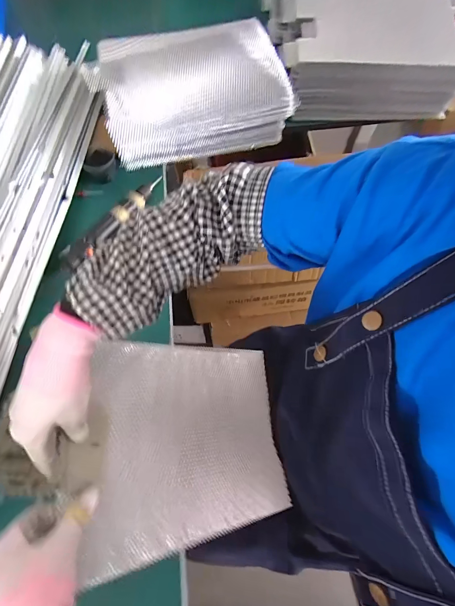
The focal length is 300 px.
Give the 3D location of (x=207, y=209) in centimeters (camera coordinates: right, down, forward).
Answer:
(-2.1, -9.7, 31.5)

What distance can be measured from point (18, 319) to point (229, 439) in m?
0.374

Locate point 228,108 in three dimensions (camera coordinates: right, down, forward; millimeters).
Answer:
(3, -362, 565)

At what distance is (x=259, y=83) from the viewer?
1.898 feet

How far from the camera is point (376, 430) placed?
229mm

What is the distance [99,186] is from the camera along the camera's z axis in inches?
23.83

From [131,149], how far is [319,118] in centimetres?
40.7

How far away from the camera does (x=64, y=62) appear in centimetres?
62.6

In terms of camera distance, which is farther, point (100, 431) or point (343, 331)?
point (100, 431)

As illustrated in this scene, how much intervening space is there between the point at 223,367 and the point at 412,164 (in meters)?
0.411

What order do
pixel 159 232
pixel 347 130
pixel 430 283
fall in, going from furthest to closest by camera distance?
pixel 347 130
pixel 159 232
pixel 430 283

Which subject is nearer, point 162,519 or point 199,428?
point 162,519

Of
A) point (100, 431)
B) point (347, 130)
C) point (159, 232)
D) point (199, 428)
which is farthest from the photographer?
point (347, 130)

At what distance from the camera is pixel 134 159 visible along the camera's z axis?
60.4 cm

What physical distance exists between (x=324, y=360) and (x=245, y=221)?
0.519 feet

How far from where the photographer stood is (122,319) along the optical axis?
29.3 centimetres

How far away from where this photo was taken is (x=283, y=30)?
0.666 metres

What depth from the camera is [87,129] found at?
22.90 inches

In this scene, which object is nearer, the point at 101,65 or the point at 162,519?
the point at 162,519

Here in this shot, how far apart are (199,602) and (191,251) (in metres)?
1.160

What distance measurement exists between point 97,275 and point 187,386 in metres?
0.266

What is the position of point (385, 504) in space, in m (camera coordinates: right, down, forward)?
(0.113, 0.145, 0.218)

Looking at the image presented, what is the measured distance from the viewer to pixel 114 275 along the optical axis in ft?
0.940
